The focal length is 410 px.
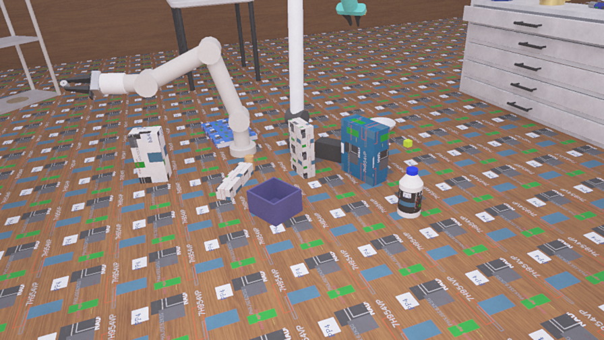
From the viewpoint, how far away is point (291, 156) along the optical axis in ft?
4.480

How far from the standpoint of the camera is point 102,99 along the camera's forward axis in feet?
7.253

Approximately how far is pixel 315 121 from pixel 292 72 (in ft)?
1.319

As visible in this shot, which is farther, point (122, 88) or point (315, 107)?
point (315, 107)

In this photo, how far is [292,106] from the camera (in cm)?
145.2

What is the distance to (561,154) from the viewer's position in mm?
1386

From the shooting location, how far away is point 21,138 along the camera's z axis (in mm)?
1762

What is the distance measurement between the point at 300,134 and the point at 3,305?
0.846 m

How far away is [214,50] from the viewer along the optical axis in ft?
4.270

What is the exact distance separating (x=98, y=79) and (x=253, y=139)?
0.579 m

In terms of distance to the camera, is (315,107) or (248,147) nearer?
(248,147)

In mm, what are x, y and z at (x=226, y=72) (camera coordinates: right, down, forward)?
(-252, -326, 1366)

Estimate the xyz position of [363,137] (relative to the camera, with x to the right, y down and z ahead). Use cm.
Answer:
(18.3, -9.6, 122.3)

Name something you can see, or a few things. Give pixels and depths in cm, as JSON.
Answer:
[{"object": "box", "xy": [234, 181], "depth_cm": 125.5}, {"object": "block", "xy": [328, 149], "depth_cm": 141.0}]

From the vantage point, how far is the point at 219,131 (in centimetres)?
166.6

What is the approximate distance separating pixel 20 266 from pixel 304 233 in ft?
2.319

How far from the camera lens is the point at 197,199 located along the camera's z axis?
1245mm

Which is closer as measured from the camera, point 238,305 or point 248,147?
point 238,305
